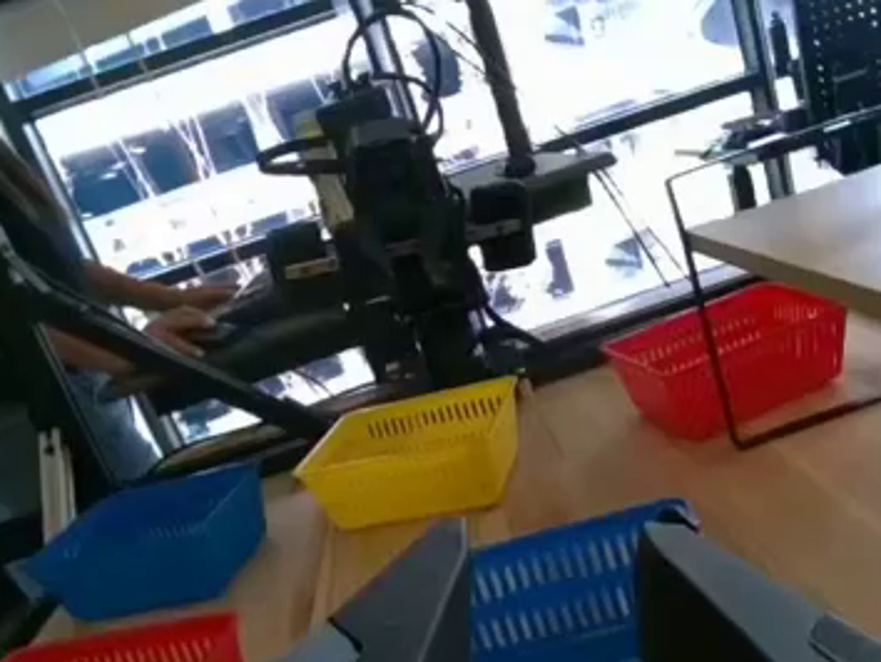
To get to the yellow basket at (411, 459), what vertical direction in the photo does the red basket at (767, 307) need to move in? down
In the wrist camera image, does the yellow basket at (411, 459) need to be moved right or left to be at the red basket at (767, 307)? right
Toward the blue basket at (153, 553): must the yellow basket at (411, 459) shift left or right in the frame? left
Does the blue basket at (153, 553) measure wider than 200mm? no
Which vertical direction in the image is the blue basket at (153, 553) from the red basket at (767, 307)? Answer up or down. down
